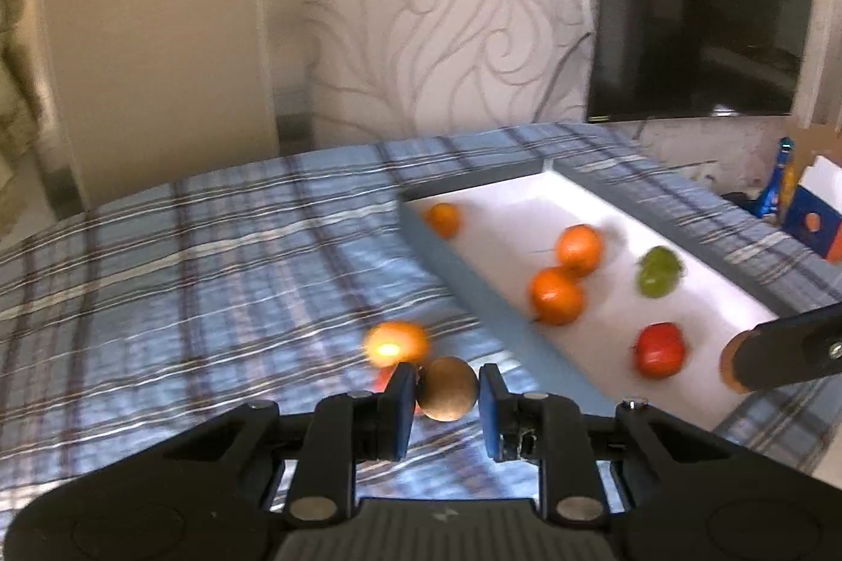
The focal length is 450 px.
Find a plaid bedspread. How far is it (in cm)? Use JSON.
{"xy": [165, 305], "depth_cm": 31.6}
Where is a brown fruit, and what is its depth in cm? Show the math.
Pixel: (447, 390)
Edges: (446, 357), (446, 421)
Apparent size = 421 - 357 = 64 px
Real size ≈ 2.2 cm
Distance = focal length * real size / apparent size = 450 * 2.2 / 64 = 15.5 cm
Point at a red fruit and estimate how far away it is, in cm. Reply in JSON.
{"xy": [658, 352], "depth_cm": 24.5}
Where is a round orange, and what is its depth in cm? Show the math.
Pixel: (557, 297)
Edges: (543, 269), (569, 322)
Apparent size = sqrt((569 - 543)^2 + (322 - 269)^2) = 59 px
Real size ≈ 3.9 cm
Distance = focal length * real size / apparent size = 450 * 3.9 / 59 = 29.7 cm
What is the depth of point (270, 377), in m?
0.27
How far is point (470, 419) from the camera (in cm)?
24.6
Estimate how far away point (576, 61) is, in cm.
75.4
